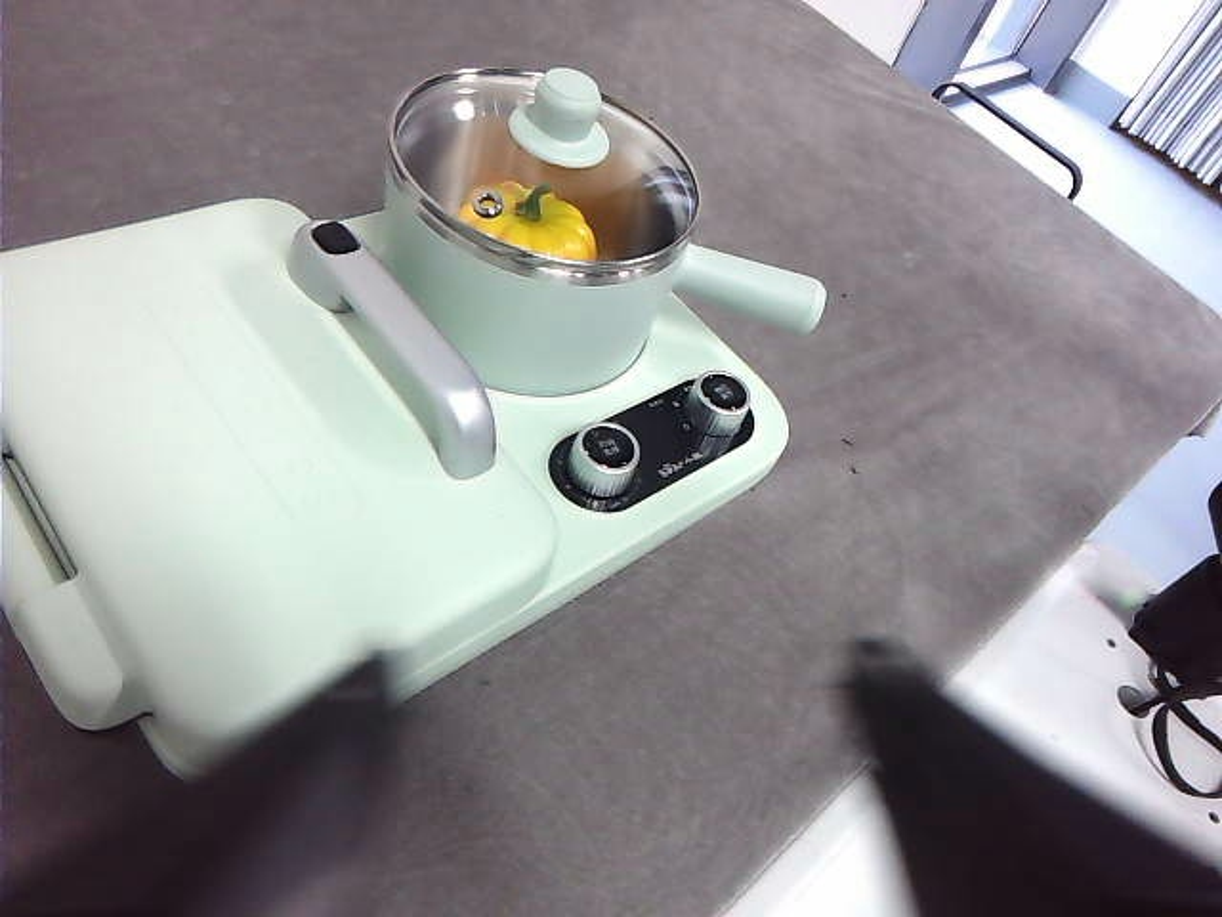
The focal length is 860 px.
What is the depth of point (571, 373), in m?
0.450
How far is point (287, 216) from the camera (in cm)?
44.2
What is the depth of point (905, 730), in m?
0.091
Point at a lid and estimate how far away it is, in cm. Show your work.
Position in the image: (482, 138)
Endpoints: (391, 158), (694, 183)
Span in the image = sqrt((694 - 391)^2 + (183 - 158)^2) = 304 px
Real span: about 15.7 cm
Distance = focal length * real span / span in the image = 860 * 15.7 / 304 = 44.4 cm
